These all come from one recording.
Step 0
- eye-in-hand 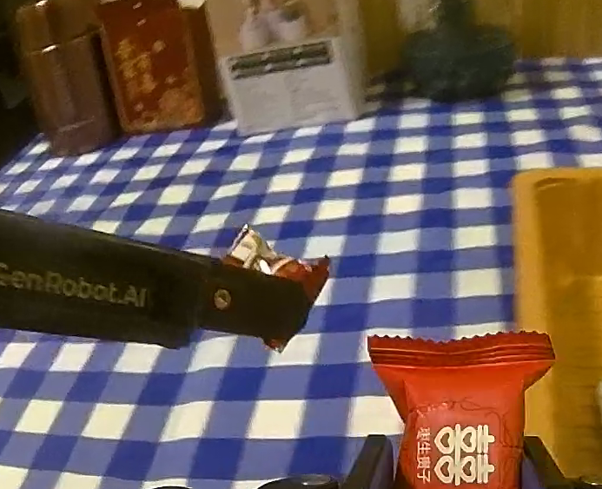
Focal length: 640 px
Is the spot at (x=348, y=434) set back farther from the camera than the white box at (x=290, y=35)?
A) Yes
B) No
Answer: B
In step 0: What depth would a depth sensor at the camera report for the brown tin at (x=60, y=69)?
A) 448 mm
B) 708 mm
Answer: B
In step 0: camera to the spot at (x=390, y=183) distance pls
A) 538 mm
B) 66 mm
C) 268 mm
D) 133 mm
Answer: A
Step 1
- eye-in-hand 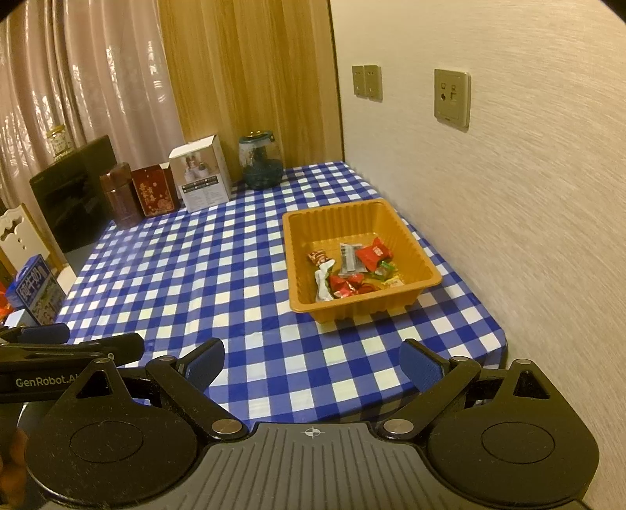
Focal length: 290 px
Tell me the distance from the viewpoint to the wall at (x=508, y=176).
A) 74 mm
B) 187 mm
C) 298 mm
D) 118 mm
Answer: C
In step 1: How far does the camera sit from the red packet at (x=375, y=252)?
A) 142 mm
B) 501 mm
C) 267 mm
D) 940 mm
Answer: B
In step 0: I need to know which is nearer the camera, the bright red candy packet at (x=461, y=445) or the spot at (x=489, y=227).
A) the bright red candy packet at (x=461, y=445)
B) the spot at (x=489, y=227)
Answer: A
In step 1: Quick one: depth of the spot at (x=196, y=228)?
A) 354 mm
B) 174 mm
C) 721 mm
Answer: C
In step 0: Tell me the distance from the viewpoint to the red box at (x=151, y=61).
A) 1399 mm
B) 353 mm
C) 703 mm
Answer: C
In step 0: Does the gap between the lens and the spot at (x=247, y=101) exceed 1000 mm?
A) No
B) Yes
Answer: A
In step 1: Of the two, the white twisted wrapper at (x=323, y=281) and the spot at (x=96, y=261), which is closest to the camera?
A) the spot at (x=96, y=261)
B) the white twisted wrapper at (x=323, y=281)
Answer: B
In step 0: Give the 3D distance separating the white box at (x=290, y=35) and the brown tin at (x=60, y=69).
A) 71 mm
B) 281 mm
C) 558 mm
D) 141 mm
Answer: B
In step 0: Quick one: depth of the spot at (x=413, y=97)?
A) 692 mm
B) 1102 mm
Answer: A
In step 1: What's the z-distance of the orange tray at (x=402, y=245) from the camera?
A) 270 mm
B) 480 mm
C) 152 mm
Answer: B
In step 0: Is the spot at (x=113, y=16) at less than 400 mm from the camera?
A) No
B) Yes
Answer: A
